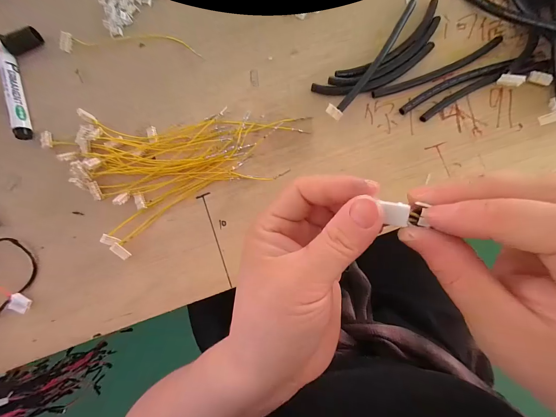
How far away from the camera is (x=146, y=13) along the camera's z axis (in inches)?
11.26

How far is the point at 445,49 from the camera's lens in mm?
262

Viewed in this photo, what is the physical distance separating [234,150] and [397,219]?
0.615 ft

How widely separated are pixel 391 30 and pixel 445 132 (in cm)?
12.0

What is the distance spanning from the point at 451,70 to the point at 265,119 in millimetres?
202

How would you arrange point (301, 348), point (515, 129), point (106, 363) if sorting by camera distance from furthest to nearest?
point (106, 363) > point (515, 129) > point (301, 348)

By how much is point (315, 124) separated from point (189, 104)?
5.61 inches

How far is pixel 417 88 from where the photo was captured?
0.262 m

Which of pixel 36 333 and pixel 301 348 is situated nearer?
pixel 301 348

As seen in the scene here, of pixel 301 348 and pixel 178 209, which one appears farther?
pixel 178 209

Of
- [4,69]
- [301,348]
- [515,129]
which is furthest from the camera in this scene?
[4,69]

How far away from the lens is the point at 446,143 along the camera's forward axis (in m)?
0.253

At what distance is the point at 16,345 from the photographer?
0.874ft

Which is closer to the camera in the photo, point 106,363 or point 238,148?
point 238,148

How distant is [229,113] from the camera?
10.55 inches

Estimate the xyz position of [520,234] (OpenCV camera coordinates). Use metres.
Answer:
(0.082, 0.009, 0.083)

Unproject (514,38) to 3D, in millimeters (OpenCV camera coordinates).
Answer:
(246, -176, 256)

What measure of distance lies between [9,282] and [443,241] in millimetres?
436

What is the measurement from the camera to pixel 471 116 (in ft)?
0.830

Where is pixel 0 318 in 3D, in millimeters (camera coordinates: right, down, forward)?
(-292, 116, 260)

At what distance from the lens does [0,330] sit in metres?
0.263

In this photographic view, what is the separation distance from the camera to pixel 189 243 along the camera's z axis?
0.265m

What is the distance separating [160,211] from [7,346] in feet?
0.721
